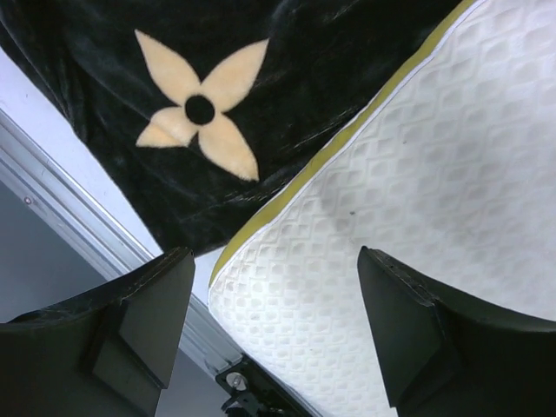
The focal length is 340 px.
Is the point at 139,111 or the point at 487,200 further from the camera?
the point at 139,111

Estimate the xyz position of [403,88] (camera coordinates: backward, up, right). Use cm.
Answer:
(-18.6, 6.5, 6.9)

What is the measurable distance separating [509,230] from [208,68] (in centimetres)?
24.4

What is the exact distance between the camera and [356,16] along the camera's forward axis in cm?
23.1

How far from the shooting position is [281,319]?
27.2 centimetres

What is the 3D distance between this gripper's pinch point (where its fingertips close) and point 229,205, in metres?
0.182

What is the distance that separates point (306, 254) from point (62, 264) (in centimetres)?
37.4

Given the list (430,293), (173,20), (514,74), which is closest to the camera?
(430,293)

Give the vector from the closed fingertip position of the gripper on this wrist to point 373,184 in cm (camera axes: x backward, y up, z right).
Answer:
(-6.0, 3.3, 6.2)

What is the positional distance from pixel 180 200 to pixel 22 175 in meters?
0.221

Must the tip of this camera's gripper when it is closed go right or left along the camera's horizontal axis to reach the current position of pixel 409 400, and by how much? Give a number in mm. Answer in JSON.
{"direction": "right", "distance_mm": 40}

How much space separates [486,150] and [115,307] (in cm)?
19.7

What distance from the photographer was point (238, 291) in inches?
10.78

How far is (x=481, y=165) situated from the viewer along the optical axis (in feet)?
0.631

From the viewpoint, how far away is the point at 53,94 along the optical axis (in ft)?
1.013

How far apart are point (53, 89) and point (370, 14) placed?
0.275 metres

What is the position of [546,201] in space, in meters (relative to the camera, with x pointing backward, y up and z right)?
(-0.190, 0.004, 0.152)

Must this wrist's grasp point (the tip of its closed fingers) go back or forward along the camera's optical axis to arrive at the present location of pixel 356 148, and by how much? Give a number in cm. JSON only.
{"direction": "forward", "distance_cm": 5.5}

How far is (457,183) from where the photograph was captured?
199 millimetres

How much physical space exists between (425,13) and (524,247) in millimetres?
159

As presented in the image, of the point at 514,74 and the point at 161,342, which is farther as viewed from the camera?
the point at 514,74

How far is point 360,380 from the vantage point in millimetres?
277

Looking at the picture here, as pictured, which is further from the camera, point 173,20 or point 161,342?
point 173,20

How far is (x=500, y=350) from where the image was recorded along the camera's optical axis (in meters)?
0.056

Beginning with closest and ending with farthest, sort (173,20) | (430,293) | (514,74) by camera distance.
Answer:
(430,293) < (514,74) < (173,20)

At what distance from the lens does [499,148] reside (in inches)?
7.36

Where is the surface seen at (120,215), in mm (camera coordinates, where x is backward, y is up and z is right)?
(-383, -10, -175)
